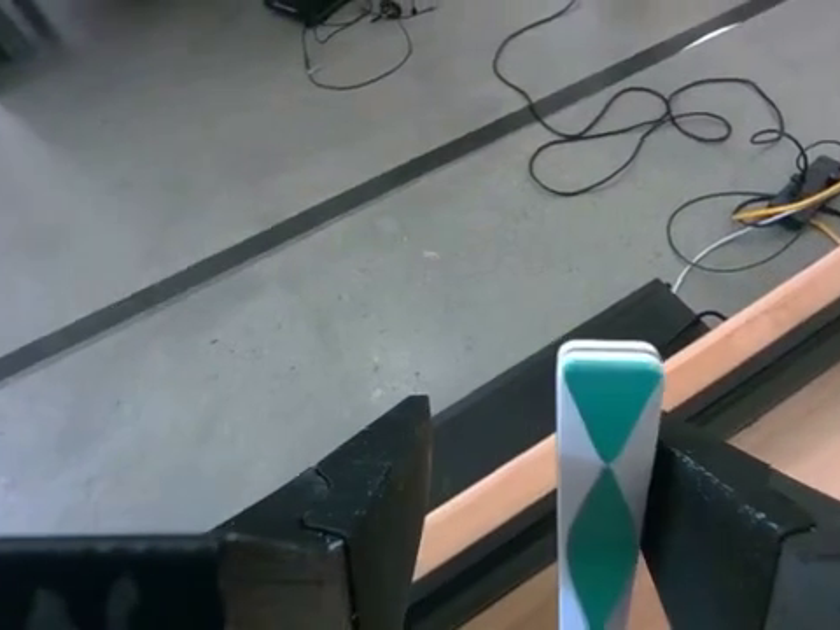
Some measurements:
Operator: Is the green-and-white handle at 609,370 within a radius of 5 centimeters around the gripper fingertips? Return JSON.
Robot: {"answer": true}
